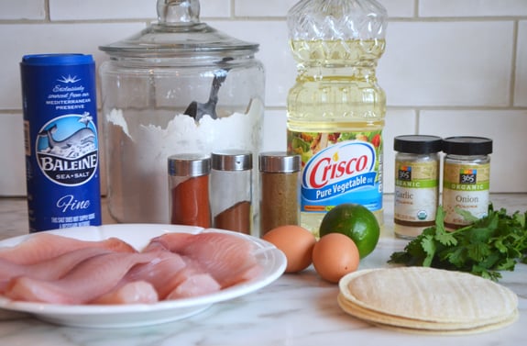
**Give the depth of the cumin spice jar at 232,190 relative to the camera.**
131 cm

**From where this photo was taken, how far away is the corn tortilla at 428,300?**
106 cm

**Depth to the la baleine salt container, please.**
121 cm

